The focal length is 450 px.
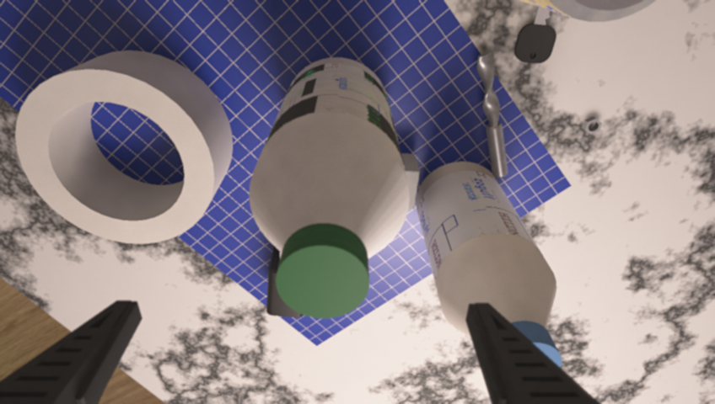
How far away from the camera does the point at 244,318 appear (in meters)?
0.39

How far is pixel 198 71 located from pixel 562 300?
33.4 centimetres

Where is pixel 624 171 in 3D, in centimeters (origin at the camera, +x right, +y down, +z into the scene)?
(19.0, -2.2, 32.2)

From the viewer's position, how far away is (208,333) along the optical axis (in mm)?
396

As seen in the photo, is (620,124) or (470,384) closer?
(620,124)

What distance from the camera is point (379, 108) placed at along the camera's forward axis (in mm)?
222

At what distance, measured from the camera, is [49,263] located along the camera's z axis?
35.6 cm

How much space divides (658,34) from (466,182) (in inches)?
5.72

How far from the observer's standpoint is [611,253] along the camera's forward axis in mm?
358

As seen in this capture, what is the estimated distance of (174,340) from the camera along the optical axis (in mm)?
400

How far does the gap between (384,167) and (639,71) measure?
0.21 metres

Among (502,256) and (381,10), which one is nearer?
(502,256)

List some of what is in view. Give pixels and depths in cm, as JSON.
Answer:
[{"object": "bottle", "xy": [330, 186], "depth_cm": 16.1}, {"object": "key", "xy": [535, 39], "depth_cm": 27.3}, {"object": "nut", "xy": [594, 128], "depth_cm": 30.3}]

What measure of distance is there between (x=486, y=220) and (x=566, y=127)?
10.8 centimetres

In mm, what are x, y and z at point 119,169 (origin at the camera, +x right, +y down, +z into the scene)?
(-167, -23, 316)

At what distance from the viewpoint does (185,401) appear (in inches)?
17.36

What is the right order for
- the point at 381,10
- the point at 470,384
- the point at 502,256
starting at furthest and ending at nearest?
the point at 470,384, the point at 381,10, the point at 502,256

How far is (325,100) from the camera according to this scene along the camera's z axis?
0.665 feet
